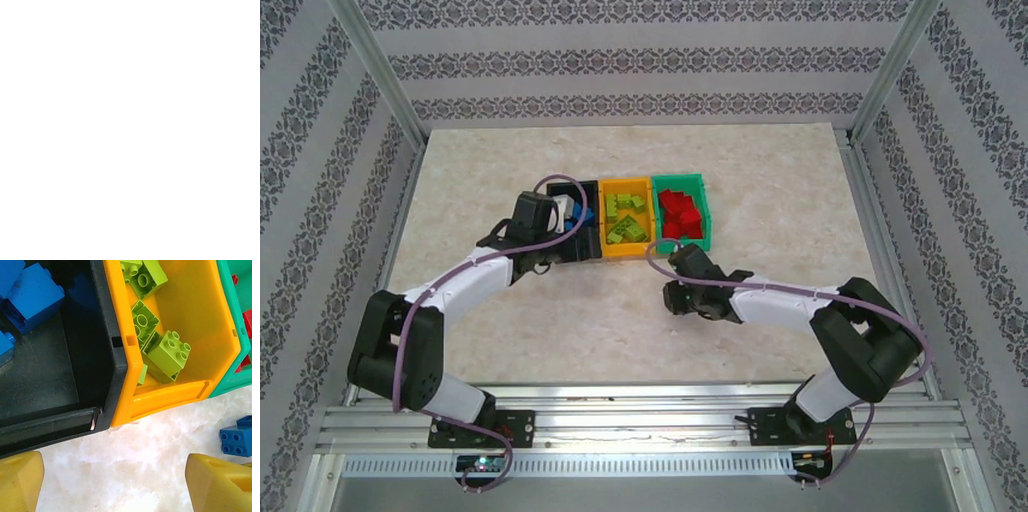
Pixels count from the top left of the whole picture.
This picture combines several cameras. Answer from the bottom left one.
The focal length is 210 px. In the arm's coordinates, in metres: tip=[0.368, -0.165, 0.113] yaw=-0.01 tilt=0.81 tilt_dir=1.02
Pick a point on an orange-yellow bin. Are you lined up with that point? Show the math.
Orange-yellow bin: at (211, 328)
Spot straight below the gripper: (60, 448)
Offset right in the image ≈ 0.119 m
Offset up in the image ≈ 0.110 m
Image right, in the arm's axes = (cos(yaw), sin(yaw)) = (cos(-0.01), sin(-0.01)) = (1.000, -0.010)
Image up, in the arm's axes = (-sin(yaw), cos(yaw)) = (0.010, 1.000)
Move = offset right × image right + offset up × image up = 0.119 × (1.000, -0.010) + 0.110 × (0.010, 1.000) = (0.120, 0.109) m
Target = tip + move = (0.368, -0.165) + (0.120, 0.109) = (0.488, -0.056) m
Distance to move = √(0.120² + 0.109²) = 0.162 m
Lined up (within 0.02 m)? 0.162 ≥ 0.02, so no
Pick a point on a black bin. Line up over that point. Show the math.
Black bin: at (106, 365)
Spot straight below the gripper: (60, 448)
Offset right in the image ≈ 0.008 m
Offset up in the image ≈ 0.055 m
Image right, in the arm's axes = (cos(yaw), sin(yaw)) = (cos(-0.01), sin(-0.01)) = (1.000, -0.010)
Image up, in the arm's axes = (-sin(yaw), cos(yaw)) = (0.010, 1.000)
Move = offset right × image right + offset up × image up = 0.008 × (1.000, -0.010) + 0.055 × (0.010, 1.000) = (0.009, 0.055) m
Target = tip + move = (0.368, -0.165) + (0.009, 0.055) = (0.377, -0.110) m
Distance to move = √(0.009² + 0.055²) = 0.056 m
Lined up to begin with (within 0.02 m)? 0.056 ≥ 0.02, so no
